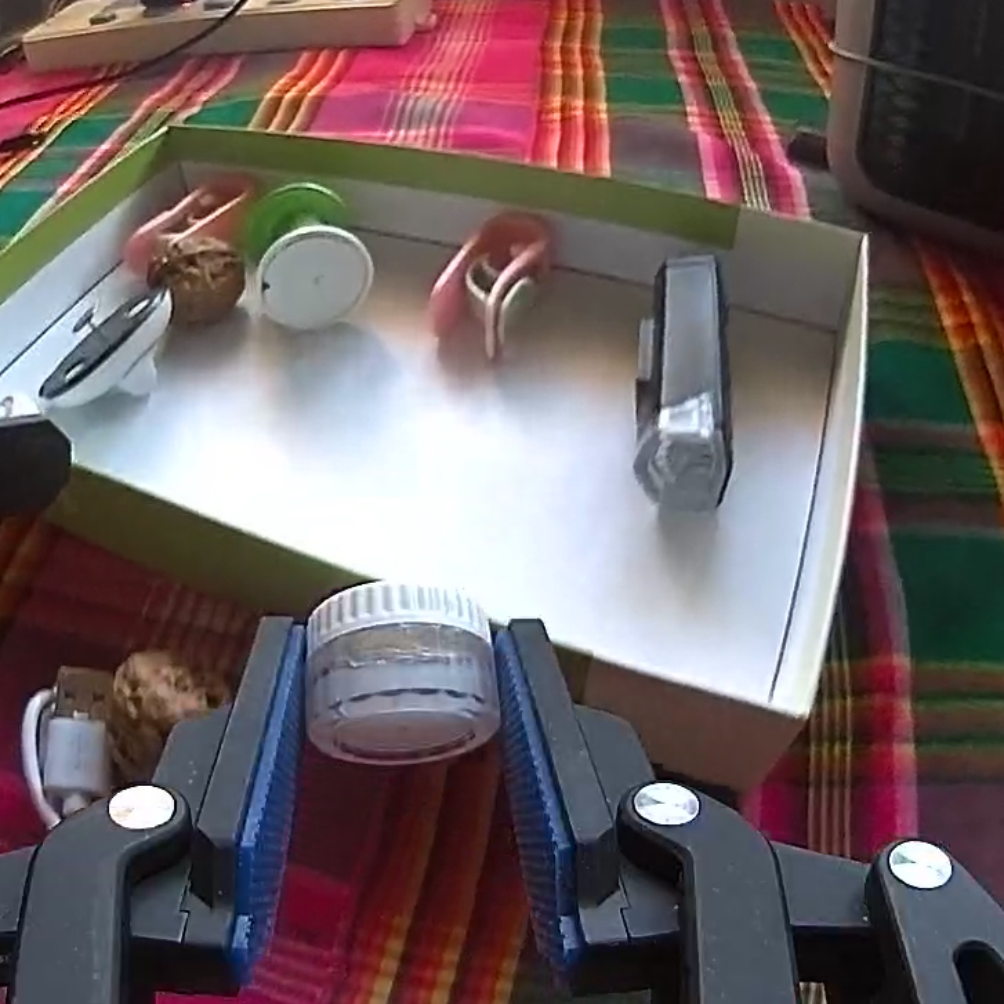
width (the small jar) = 2.5 cm
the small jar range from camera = 10.7 cm
